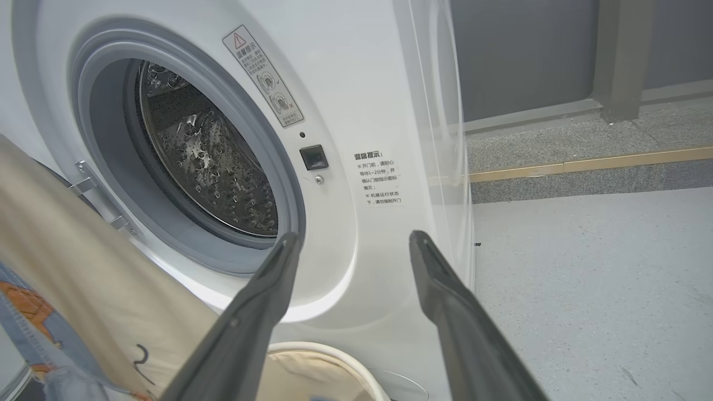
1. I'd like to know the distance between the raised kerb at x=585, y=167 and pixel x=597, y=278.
0.347 meters
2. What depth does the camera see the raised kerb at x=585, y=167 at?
0.760 meters
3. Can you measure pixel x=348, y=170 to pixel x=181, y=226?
0.374 meters
